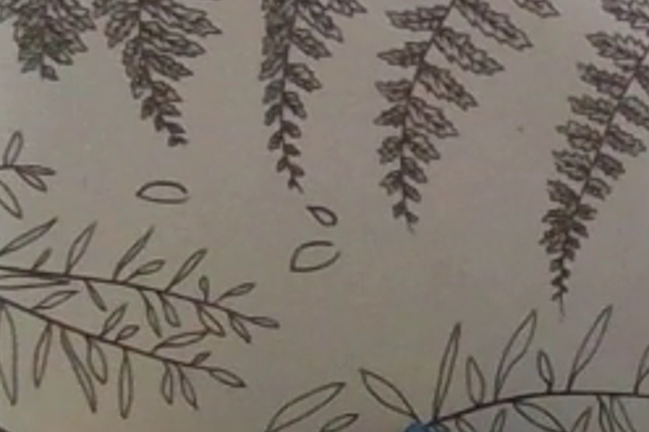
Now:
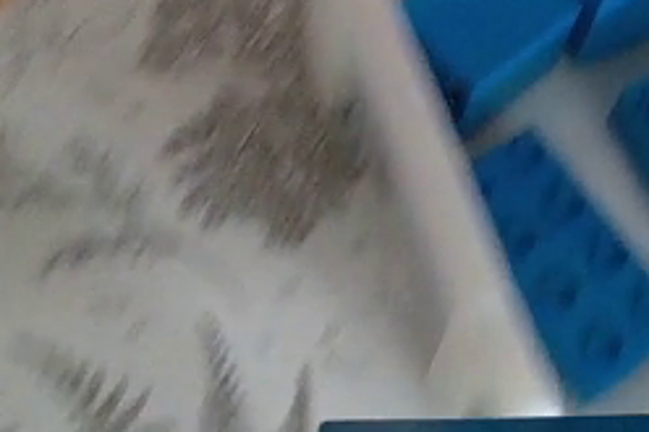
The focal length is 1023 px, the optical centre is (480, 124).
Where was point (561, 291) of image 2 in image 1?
out of view
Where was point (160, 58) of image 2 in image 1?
out of view
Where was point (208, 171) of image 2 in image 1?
out of view
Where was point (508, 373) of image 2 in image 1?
out of view
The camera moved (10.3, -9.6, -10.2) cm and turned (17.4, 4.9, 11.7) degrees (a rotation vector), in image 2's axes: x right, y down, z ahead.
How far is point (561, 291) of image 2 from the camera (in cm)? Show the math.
Match in image 1: out of view, so can't triangulate
Depth by eye: about 24.6 cm
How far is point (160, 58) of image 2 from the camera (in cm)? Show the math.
Match in image 1: out of view, so can't triangulate
Depth by eye: about 28.0 cm
